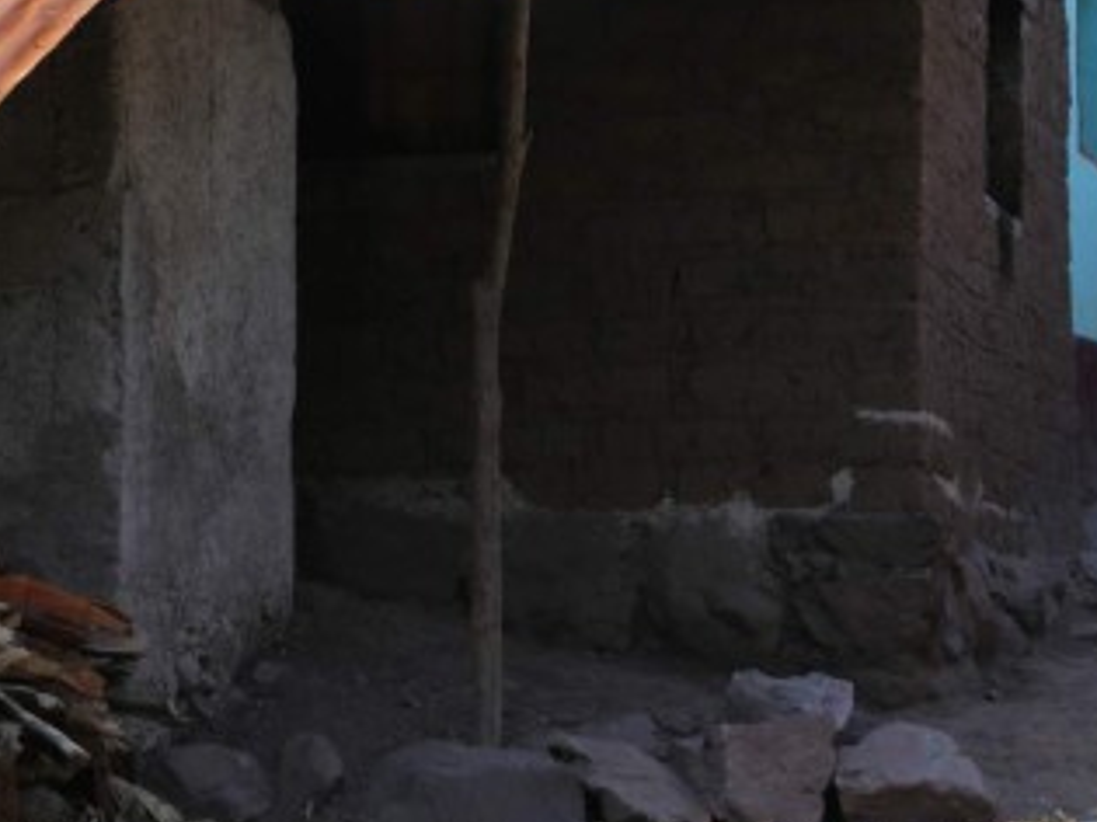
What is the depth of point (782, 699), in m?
8.234
